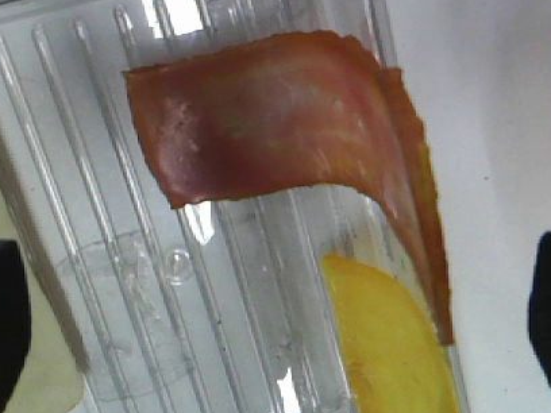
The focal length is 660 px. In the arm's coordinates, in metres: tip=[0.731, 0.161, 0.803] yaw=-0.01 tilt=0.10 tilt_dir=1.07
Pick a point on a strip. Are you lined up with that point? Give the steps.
Strip: at (297, 109)
Where the gripper would land: (263, 165)
Offset right in the picture: about 0.009 m
Offset up in the picture: about 0.016 m
Picture right, in the arm's axes = (cos(yaw), sin(yaw)) = (cos(-0.01), sin(-0.01)) = (1.000, -0.010)
Picture up, in the arm's axes = (-sin(yaw), cos(yaw)) = (0.010, 1.000)
Move = offset right * picture right + offset up * picture up = 0.009 * (1.000, -0.010) + 0.016 * (0.010, 1.000) = (0.009, 0.016) m
New position = tip + move = (0.731, 0.161) + (0.009, 0.016) = (0.740, 0.177) m
Length of the move = sqrt(0.009^2 + 0.016^2) = 0.018 m
Lined up (within 0.02 m)? 0.018 < 0.02, so yes
